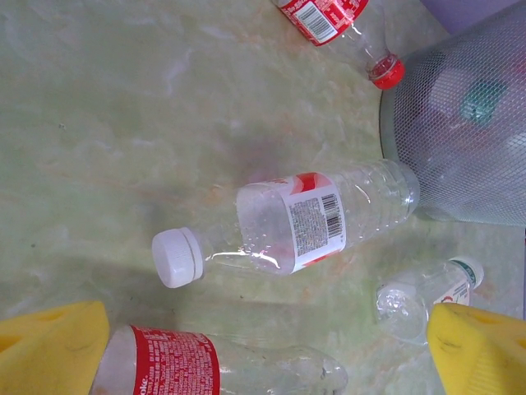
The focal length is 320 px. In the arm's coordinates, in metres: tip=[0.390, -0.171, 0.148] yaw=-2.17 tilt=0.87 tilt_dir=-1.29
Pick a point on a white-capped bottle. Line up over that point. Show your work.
White-capped bottle: at (296, 226)
Spot straight below the gripper: (157, 268)
Gap right in the picture ≈ 0.075 m
Gap up in the picture ≈ 0.023 m
Picture right, in the arm's axes = (cos(yaw), sin(yaw)) = (cos(-2.17), sin(-2.17)) = (-0.564, -0.826)
Picture up, in the arm's axes = (-sin(yaw), cos(yaw)) = (0.826, -0.564)
Move = gap right × picture right + gap up × picture up = 0.075 × (-0.564, -0.826) + 0.023 × (0.826, -0.564) = (-0.023, -0.075) m
New position = tip + move = (0.390, -0.171) + (-0.023, -0.075) = (0.367, -0.246) m
Length of the move = √((-0.023)² + (-0.075)²) = 0.078 m
Lined up before the move (within 0.02 m)? 0.078 ≥ 0.02, so no
